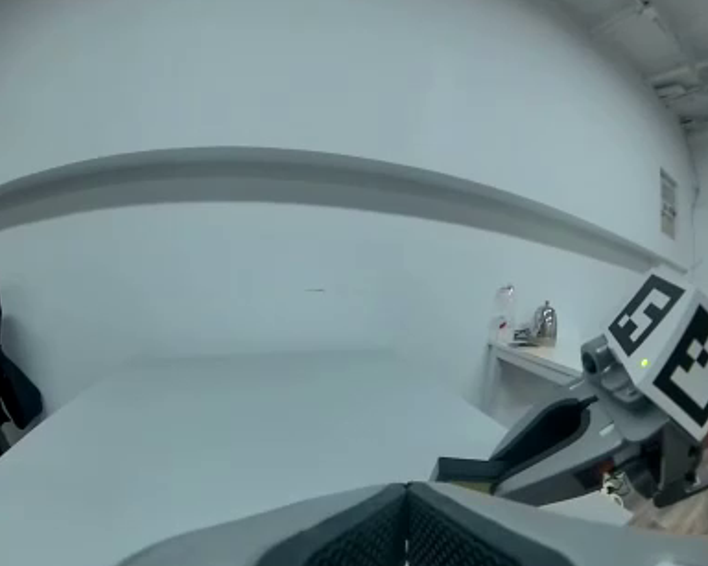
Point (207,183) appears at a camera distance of 1.088m.
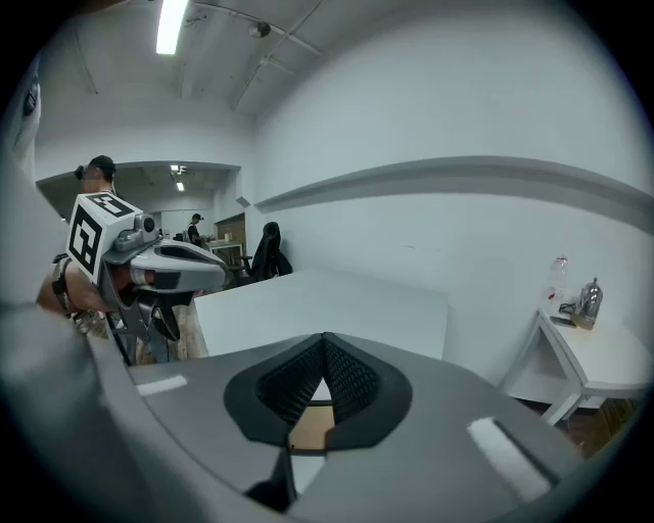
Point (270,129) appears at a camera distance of 1.739m.
